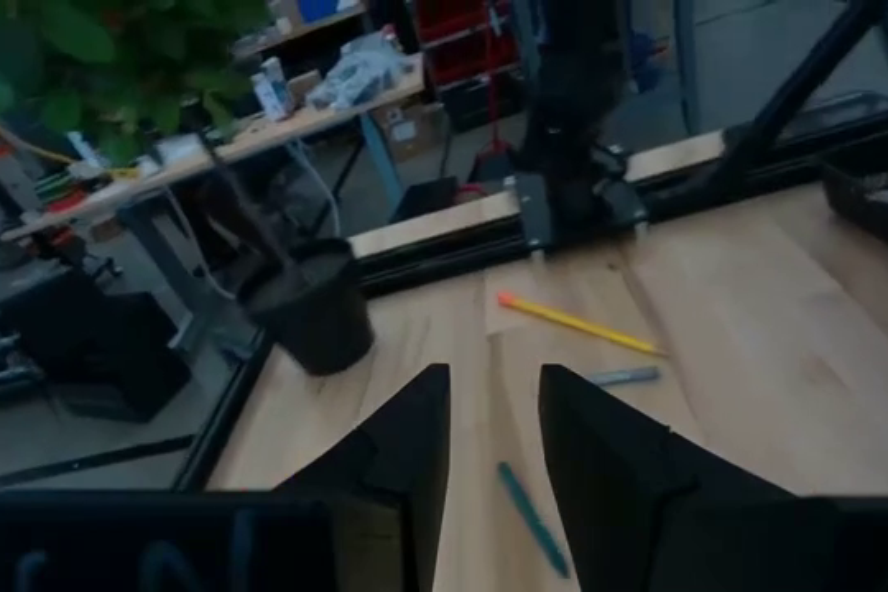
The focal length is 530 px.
1. Straight-line check: does the yellow pencil at pixel <508, 301> lie more than 93 centimeters from the fingertips? Return a boolean.
False
2. Does shifting the gripper rightward move it away from the teal crayon at pixel <545, 540>? Return a boolean.
False
3. with the yellow pencil at pixel <508, 301> as reference, is the teal crayon at pixel <545, 540> up or down in the image
down
4. Taking the teal crayon at pixel <545, 540> as the reference, is the yellow pencil at pixel <508, 301> closer or farther from the camera's point of view?
farther
